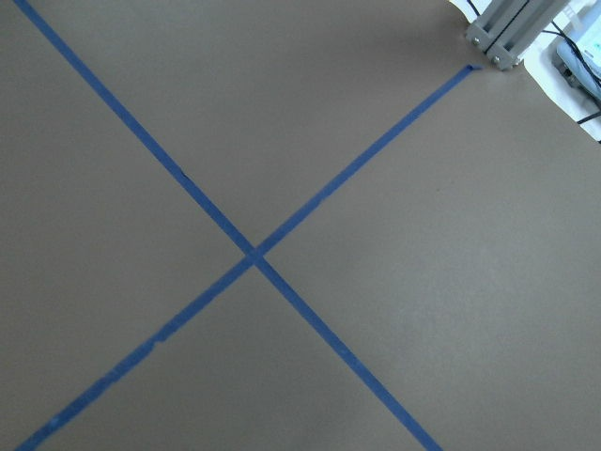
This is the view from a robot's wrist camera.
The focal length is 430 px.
Comparing the point at <514, 201> and the point at <114, 379>, the smaller distance from the camera belongs to the point at <114, 379>.
The camera is separated from the point at <111, 109> by 39.2 cm.
From the viewpoint of this photo, the point at <256, 85> is 43.5 cm away.
The distance between the lens and the point at <331, 333> is 36.1 cm.
The distance from the camera to the point at <418, 269> is 40.0 cm.
The estimated distance from the point at <331, 333> to the point at <111, 109> is 27.9 cm.
From where the picture was taken, the point at <225, 147> is about 40.3 cm away.
The distance from the point at <514, 201> to the point at <418, 269> is 14.0 cm.
